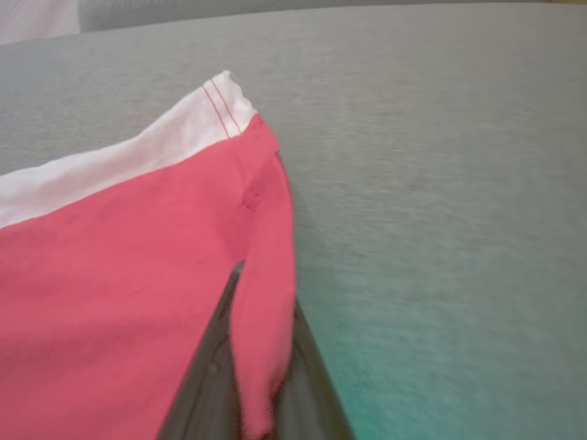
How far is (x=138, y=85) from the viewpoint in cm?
20.0

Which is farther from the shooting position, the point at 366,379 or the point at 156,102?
the point at 156,102

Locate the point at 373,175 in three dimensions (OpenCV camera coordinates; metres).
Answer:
(0.036, -0.020, 0.157)

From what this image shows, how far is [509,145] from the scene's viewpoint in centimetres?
16.5

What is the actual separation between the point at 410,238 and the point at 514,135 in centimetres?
7.8

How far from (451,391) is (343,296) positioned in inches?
1.87

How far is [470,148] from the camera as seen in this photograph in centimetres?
16.4

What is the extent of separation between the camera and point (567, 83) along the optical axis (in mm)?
188

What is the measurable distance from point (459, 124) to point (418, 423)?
13.7 centimetres

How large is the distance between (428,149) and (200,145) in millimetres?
111

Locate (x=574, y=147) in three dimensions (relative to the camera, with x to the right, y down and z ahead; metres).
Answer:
(0.129, -0.033, 0.164)

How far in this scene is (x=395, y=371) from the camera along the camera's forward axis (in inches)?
4.55

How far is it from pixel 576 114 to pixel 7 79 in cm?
36.0

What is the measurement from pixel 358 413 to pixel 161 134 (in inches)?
6.10

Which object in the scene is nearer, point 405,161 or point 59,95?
point 405,161

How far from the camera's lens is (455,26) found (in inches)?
8.62

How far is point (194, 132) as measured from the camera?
0.167 meters

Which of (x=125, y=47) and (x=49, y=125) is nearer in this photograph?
(x=49, y=125)

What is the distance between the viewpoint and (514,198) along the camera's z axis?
150 millimetres

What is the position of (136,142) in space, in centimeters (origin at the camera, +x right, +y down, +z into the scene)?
(-8.3, -4.1, 16.5)

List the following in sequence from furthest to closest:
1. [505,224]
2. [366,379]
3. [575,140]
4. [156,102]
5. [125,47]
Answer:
[125,47] > [156,102] > [575,140] > [505,224] > [366,379]

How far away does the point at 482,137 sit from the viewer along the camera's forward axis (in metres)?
0.167

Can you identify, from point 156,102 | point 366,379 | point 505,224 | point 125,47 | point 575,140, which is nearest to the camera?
point 366,379
